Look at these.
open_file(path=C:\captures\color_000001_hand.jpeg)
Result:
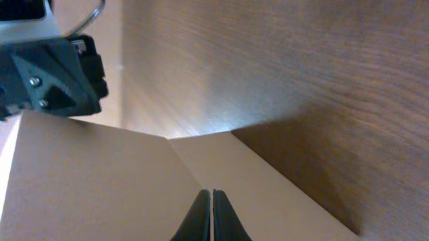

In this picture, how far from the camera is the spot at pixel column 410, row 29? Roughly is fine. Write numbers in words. One hundred forty-eight millimetres
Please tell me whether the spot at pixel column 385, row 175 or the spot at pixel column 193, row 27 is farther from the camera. The spot at pixel column 193, row 27
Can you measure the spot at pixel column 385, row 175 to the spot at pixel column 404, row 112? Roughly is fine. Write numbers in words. Fifty millimetres
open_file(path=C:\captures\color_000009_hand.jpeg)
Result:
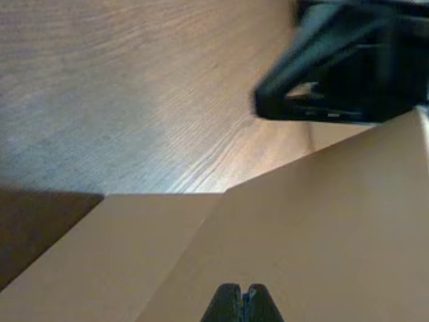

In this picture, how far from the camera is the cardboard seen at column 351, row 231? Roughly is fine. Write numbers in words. One hundred thirty-one millimetres
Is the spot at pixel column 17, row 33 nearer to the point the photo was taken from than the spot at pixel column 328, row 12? No
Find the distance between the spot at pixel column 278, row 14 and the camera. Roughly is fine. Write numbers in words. Seven hundred seventy-seven millimetres
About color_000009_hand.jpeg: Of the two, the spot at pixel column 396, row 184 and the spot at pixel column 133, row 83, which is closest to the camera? The spot at pixel column 396, row 184
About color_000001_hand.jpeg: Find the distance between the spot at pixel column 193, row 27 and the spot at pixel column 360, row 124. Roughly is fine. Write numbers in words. Two hundred ninety-six millimetres
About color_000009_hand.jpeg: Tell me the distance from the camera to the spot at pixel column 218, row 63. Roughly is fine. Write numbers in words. Five hundred eighteen millimetres
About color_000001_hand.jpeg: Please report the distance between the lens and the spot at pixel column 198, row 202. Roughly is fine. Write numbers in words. Seventy-eight millimetres
